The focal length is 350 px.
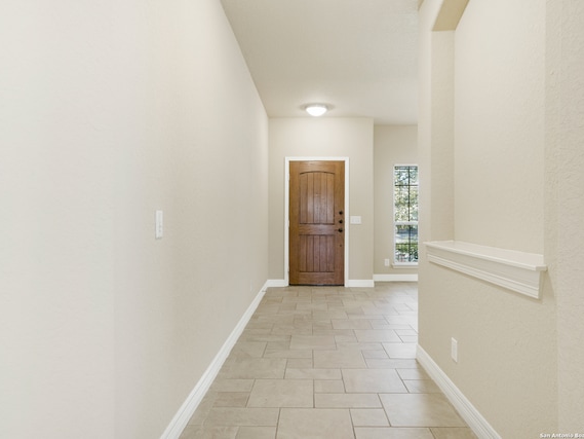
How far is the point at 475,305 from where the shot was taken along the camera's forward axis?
69.3 inches

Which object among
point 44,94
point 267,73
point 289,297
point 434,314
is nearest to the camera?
point 44,94

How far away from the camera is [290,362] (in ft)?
8.74

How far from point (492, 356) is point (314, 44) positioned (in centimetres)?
297

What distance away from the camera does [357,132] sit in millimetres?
5637

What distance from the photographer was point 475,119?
2023mm

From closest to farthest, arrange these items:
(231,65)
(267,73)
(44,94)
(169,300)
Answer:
(44,94) → (169,300) → (231,65) → (267,73)

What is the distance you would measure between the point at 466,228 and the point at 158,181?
1.83m

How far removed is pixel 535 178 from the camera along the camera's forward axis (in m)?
1.46

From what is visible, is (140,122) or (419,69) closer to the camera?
(140,122)

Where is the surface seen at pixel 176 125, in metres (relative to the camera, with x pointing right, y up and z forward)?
(-0.59, 0.48, 1.79)

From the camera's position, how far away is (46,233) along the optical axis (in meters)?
0.91

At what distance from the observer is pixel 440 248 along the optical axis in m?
2.15

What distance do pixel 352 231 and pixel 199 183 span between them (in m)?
3.84

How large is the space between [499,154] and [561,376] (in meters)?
1.14

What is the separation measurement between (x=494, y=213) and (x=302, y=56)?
2.58 m

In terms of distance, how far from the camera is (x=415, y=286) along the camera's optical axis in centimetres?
570

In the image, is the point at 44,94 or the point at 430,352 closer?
the point at 44,94

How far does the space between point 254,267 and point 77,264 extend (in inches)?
133

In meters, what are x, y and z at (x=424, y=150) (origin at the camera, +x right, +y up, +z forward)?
(0.98, 0.51, 2.53)

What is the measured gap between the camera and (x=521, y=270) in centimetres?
132

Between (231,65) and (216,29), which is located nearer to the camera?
(216,29)

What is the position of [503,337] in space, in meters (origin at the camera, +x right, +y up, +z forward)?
(0.93, -0.52, 1.50)
